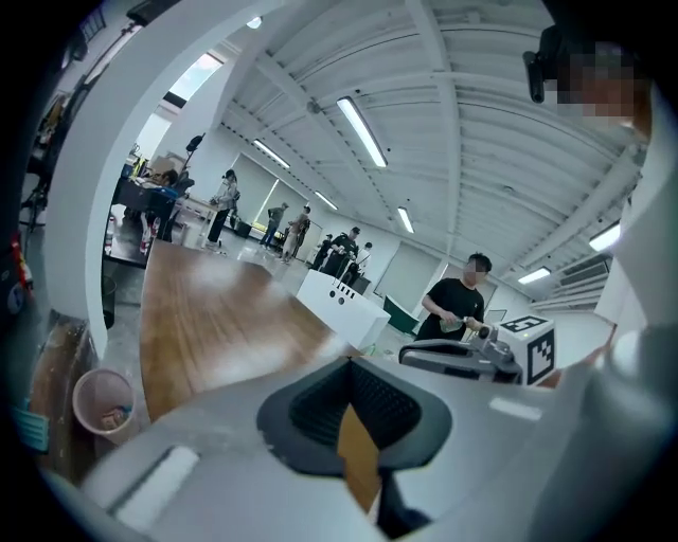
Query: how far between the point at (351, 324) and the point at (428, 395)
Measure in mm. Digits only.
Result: 2263
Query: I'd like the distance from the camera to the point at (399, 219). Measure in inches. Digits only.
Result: 172.7
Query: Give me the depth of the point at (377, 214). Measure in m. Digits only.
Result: 4.608
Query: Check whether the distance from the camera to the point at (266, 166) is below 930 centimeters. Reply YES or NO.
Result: YES
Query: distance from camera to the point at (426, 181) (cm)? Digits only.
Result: 240.4
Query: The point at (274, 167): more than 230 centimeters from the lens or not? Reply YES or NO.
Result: YES
